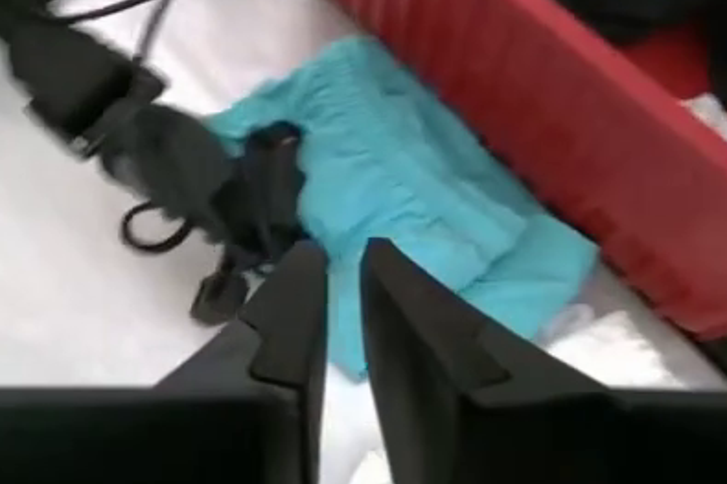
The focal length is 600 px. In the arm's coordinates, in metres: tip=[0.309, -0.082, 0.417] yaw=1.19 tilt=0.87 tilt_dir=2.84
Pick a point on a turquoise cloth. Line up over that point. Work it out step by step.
Turquoise cloth: at (409, 184)
Where the gripper would land: (348, 443)
Offset right in the picture ≈ 0.062 m
Offset up in the picture ≈ 0.199 m
Picture right, in the arm's axes = (cos(yaw), sin(yaw)) = (cos(1.19), sin(1.19)) = (0.372, 0.928)
Picture up, in the arm's axes = (-sin(yaw), cos(yaw)) = (-0.928, 0.372)
Move = offset right * picture right + offset up * picture up = 0.062 * (0.372, 0.928) + 0.199 * (-0.928, 0.372) = (-0.162, 0.132) m
Goal = tip + move = (0.309, -0.082) + (-0.162, 0.132) = (0.147, 0.050) m
Length of the move = sqrt((-0.162)^2 + 0.132^2) = 0.209 m
Lined up before moving (within 0.02 m)? 0.209 >= 0.02, so no
